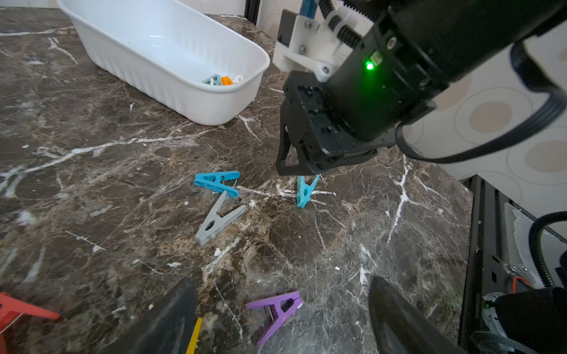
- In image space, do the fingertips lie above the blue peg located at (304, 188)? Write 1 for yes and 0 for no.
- 0.
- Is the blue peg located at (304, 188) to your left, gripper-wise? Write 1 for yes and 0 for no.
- 0
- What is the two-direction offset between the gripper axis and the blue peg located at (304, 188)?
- Move 2.9 centimetres to the right and 3.8 centimetres down.
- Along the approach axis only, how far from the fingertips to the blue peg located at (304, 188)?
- 15.3 centimetres in the pointing direction.
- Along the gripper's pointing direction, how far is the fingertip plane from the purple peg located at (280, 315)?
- Roughly 3.5 centimetres ahead of the tips.
